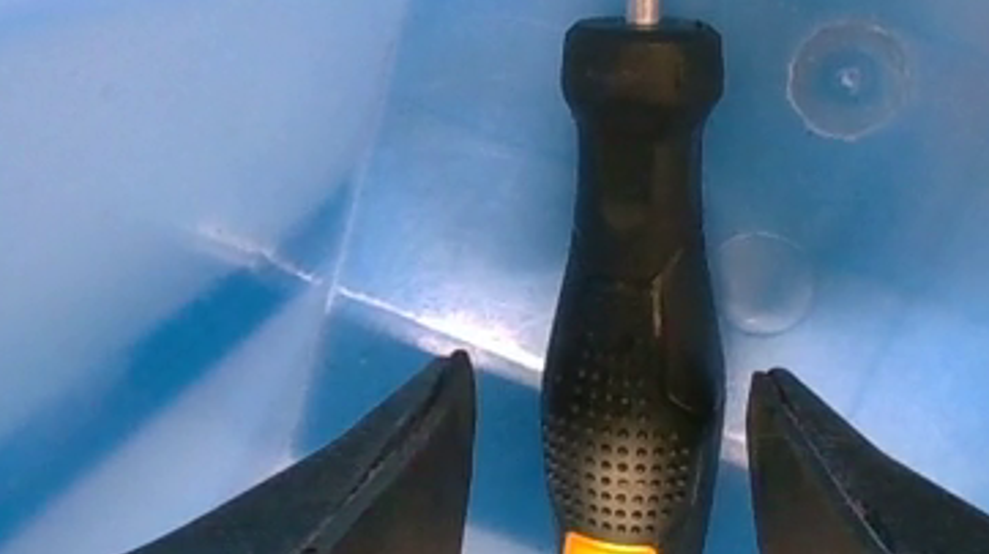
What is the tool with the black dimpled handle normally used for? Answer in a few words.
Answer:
Turning screws
How far are the pincers' tips from the bin @ (96,9), in m? Return JSON.
Answer:
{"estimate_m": 0.084}
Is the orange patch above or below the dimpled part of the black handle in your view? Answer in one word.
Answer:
Below
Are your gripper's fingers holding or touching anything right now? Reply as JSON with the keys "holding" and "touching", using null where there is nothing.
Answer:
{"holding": null, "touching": null}
